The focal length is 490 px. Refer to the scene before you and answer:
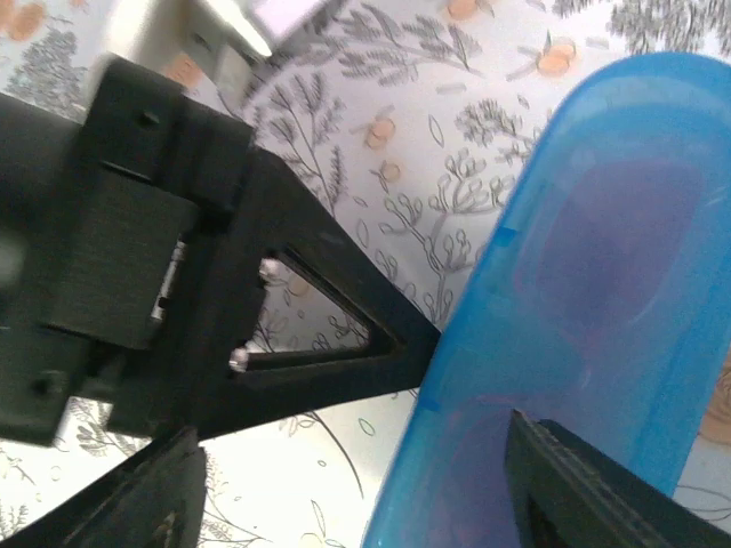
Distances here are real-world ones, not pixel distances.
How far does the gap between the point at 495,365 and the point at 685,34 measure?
0.135m

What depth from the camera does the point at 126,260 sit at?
0.077 m

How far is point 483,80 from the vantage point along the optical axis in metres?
0.187

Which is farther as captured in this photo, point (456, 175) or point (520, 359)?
point (456, 175)

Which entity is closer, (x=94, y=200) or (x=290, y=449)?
(x=94, y=200)

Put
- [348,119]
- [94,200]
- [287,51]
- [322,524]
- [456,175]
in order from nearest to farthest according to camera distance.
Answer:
[94,200] → [322,524] → [456,175] → [348,119] → [287,51]

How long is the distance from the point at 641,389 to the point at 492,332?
38 millimetres

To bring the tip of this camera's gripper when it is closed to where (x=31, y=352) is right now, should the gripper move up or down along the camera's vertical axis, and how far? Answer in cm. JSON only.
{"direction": "up", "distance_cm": 2.3}

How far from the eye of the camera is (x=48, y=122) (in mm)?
101

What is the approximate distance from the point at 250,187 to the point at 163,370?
4.2cm

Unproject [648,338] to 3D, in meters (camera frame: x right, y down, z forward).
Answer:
(0.070, 0.016, 0.123)

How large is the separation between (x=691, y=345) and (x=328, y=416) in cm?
10.9

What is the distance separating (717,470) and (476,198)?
0.345 feet

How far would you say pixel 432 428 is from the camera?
0.125m

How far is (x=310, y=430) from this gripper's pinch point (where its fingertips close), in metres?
0.078

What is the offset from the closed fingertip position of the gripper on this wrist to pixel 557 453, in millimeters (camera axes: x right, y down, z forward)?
(31, -6, -15)

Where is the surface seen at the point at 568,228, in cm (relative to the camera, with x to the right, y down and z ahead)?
(5.3, -1.2, 13.0)

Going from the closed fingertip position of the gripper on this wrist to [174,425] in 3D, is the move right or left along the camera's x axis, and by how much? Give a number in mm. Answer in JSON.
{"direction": "left", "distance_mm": 39}

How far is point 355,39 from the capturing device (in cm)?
21.3

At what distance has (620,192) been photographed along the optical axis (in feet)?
0.423

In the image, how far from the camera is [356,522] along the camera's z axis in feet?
0.508

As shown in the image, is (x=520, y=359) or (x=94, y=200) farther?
(x=520, y=359)

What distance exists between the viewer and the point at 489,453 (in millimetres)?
123

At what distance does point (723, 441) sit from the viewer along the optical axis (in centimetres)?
13.1

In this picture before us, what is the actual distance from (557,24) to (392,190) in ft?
0.285

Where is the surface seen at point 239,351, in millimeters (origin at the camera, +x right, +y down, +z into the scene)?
(-28, 17, 109)

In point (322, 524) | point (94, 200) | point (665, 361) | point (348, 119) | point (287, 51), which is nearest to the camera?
point (94, 200)
